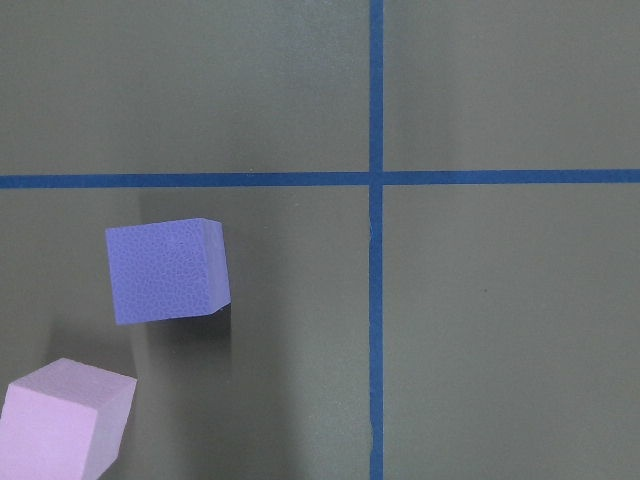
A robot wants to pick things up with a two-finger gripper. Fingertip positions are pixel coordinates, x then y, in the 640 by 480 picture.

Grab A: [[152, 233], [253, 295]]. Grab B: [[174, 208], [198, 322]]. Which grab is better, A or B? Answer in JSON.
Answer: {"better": "B", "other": "finger_hits_object"}

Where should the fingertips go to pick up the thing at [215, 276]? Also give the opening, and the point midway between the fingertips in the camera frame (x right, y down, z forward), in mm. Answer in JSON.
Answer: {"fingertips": [[177, 209], [182, 325]], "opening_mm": 80, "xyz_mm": [-96, 20, 315]}

